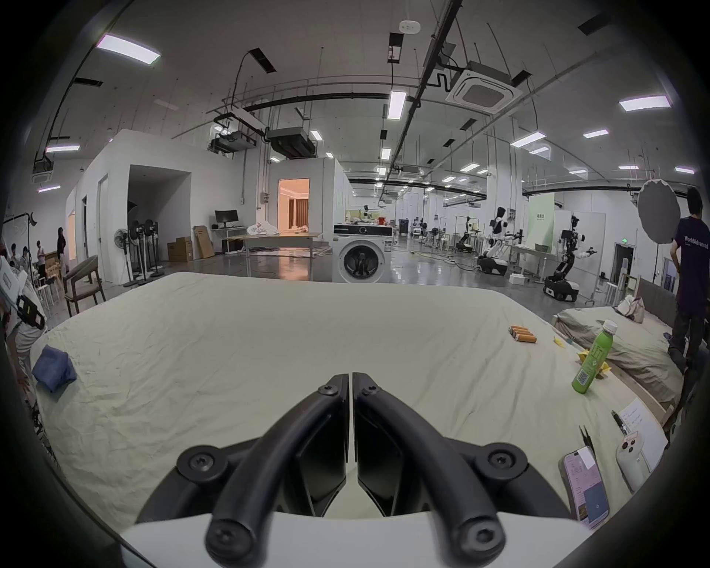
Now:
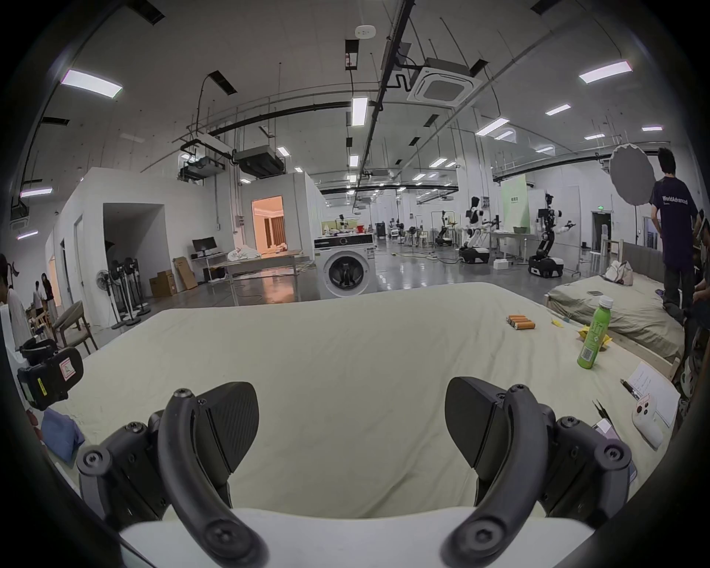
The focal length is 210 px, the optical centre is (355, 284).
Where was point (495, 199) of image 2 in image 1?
[521, 213]
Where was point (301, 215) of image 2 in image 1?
[326, 200]
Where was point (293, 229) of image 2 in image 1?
[316, 213]
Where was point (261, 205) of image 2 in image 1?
[288, 186]
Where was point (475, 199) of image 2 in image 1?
[501, 209]
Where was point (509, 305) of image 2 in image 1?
[515, 316]
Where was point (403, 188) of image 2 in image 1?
[431, 188]
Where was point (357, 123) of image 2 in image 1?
[393, 116]
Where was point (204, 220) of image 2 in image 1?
[229, 193]
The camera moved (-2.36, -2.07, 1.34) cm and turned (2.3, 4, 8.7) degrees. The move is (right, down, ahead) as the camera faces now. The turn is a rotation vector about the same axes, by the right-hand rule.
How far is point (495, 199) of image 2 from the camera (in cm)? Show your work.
In image 1: (521, 213)
Lens distortion: too large to triangulate
Depth by eye ≈ 564.1 cm
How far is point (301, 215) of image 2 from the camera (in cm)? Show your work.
In image 1: (326, 200)
Lens distortion: small
With the camera's turn undone = (326, 200) rotated by (-2.3, -4, -8.7) degrees = (300, 215)
Disparity in x = 300 - 301 = -1 px, too small to triangulate
Depth by eye ≈ 640.5 cm
